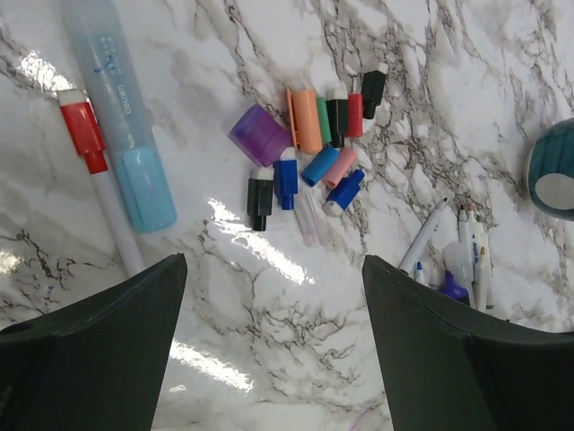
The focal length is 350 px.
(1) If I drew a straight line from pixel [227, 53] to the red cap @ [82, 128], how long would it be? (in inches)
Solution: 3.7 inches
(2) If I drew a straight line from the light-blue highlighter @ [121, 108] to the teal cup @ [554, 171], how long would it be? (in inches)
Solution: 15.4 inches
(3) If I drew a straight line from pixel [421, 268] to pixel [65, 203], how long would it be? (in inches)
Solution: 11.0 inches
